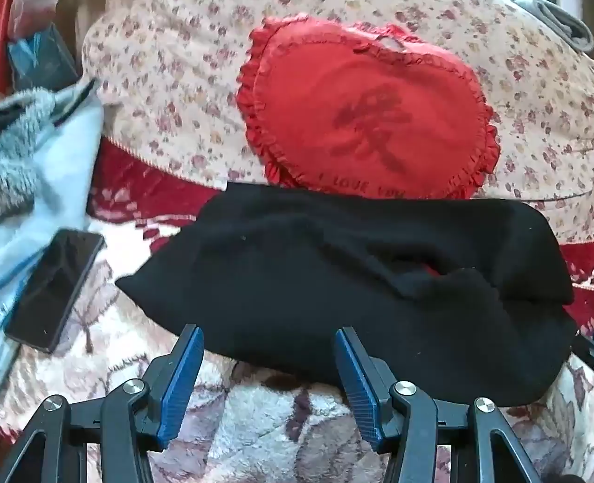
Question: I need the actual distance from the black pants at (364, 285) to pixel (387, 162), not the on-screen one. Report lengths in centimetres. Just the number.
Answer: 22.2

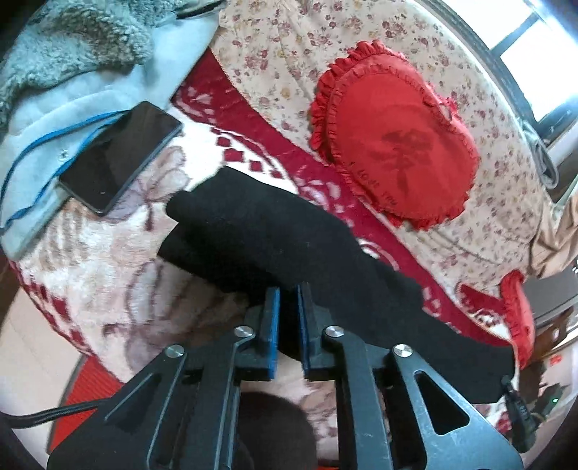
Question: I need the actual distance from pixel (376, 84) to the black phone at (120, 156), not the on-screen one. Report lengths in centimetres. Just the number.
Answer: 41.2

